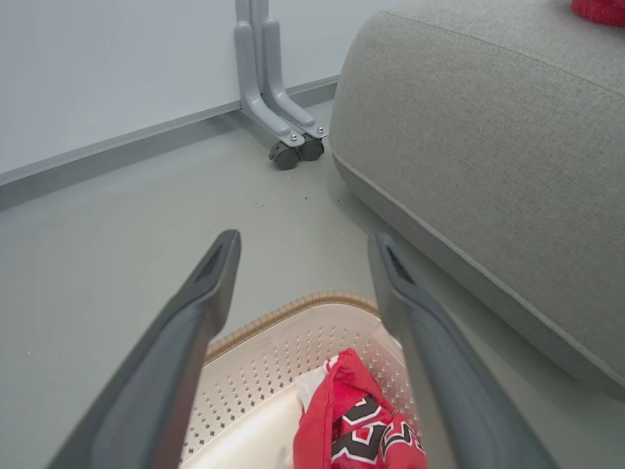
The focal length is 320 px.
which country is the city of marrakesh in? morocco
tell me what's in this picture an open gripper is over a pale basket with a red piece of clothing with black and white lettering in it, next to a big grey upholstered piece of furniture, with white panels on wheeled legs behind.
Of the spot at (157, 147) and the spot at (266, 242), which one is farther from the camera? The spot at (157, 147)
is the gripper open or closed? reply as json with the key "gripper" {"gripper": "open"}
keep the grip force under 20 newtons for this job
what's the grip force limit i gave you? the grip force limit is 20 newtons.
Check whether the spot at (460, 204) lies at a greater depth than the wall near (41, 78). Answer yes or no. No
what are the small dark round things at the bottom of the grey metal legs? they're caster wheels.
